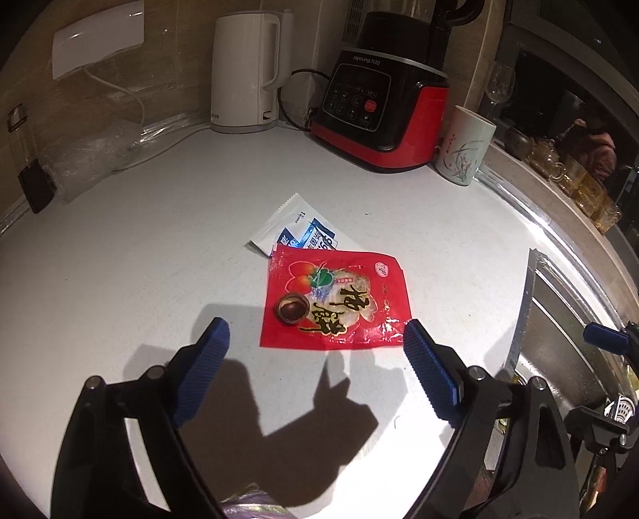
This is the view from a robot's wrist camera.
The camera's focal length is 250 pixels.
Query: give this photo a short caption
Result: gripper reaching toward packets on a kitchen counter
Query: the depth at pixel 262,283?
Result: around 8.1 inches
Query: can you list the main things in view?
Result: there's a red food packet, a white and blue sachet, a white kettle, a red and black appliance, a patterned cup, some glassware, a dark bottle, a sink and gripper jaws on a white counter.
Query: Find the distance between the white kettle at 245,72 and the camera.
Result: around 13.0 inches
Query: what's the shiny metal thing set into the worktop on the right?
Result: a sink
